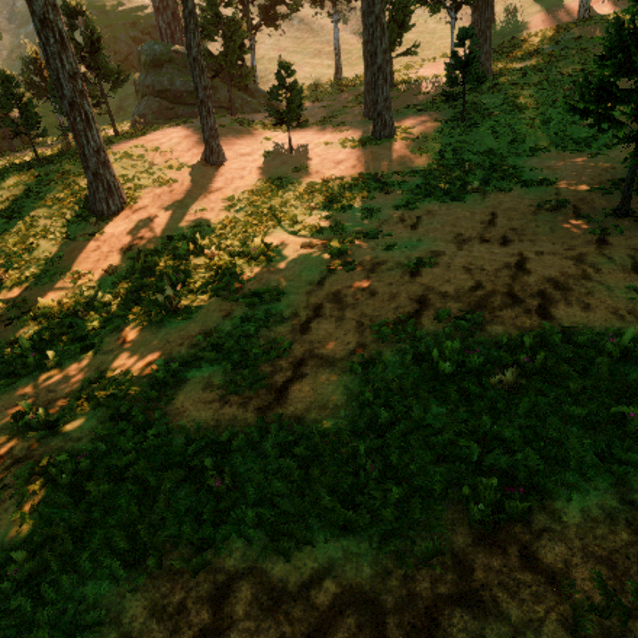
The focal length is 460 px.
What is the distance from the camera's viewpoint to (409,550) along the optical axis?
193 inches

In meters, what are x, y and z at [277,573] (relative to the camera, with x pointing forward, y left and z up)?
(4.81, 0.46, -2.78)

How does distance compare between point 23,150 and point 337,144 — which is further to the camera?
point 23,150

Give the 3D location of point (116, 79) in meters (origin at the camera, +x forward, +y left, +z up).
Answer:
(24.37, 10.66, 12.44)

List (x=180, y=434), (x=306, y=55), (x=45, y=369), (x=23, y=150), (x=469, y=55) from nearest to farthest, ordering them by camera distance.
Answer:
1. (x=180, y=434)
2. (x=45, y=369)
3. (x=469, y=55)
4. (x=23, y=150)
5. (x=306, y=55)

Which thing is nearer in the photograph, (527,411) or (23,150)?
(527,411)

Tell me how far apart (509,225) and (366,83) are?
1601cm

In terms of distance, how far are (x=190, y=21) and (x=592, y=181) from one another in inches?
589

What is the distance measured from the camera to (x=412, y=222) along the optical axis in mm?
15029

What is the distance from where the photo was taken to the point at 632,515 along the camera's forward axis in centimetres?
499

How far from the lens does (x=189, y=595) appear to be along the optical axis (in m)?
4.69

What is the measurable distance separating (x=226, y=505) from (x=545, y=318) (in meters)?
6.19

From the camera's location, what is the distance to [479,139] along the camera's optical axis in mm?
21925

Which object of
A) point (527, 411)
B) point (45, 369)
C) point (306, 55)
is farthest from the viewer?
point (306, 55)

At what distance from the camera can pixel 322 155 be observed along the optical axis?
2159cm

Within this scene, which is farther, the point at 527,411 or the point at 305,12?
the point at 305,12

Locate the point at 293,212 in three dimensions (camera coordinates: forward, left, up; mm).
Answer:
(16489, 972, 3627)

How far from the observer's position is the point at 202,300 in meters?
11.4

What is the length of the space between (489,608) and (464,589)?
25 centimetres

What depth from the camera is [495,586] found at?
14.8 feet

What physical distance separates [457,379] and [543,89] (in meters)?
22.6

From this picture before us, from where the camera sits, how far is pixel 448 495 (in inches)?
215

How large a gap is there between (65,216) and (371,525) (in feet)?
50.6
